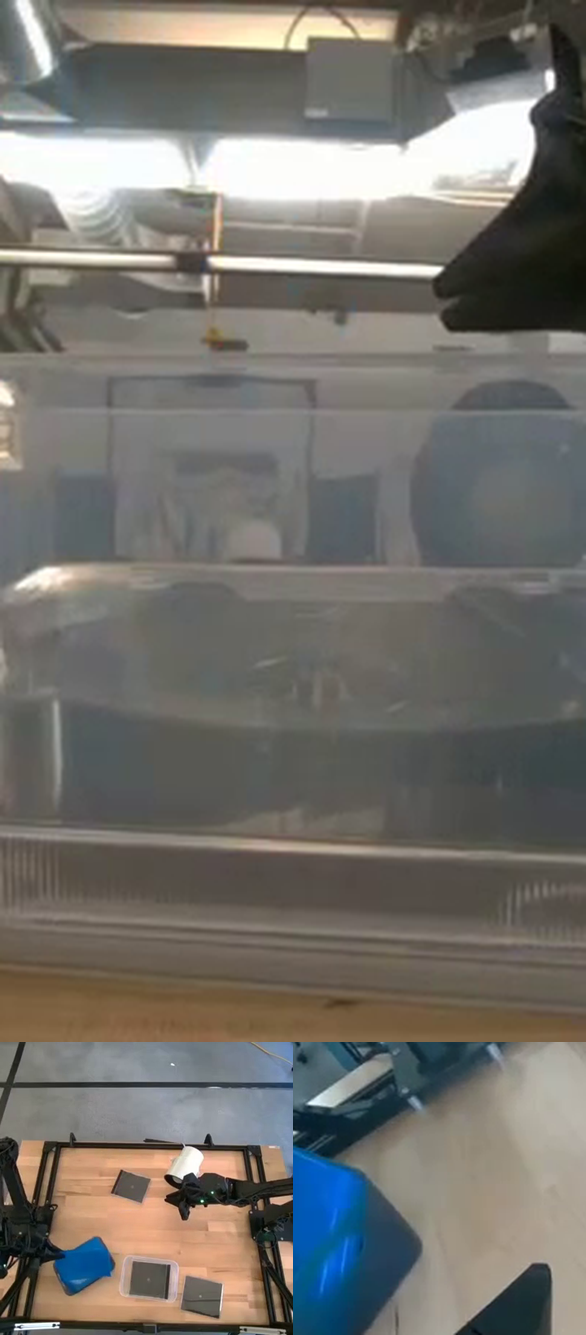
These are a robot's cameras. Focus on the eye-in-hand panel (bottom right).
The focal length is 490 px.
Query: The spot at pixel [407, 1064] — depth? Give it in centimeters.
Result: approx. 59.0 centimeters
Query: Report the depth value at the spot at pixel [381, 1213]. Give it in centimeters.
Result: approx. 38.7 centimeters
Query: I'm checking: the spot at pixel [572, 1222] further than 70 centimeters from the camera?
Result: no
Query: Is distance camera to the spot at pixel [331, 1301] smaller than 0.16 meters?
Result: no
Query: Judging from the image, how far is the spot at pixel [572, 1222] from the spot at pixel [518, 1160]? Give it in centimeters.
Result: approx. 9.4 centimeters
